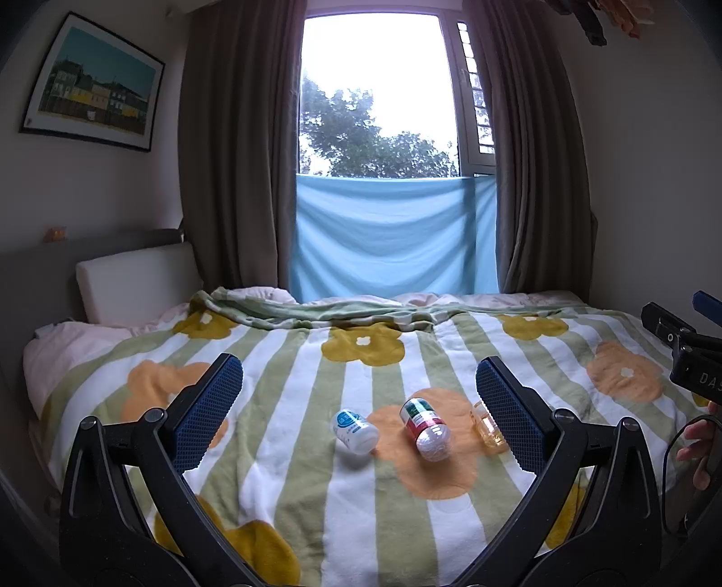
- depth at the spot at pixel (x=193, y=79): 111.7 cm.
- lens-to-blue-and-white bottle distance: 41.9 cm.
- the spot at pixel (x=252, y=454) or the spot at pixel (x=341, y=344) farther away: The spot at pixel (x=341, y=344).
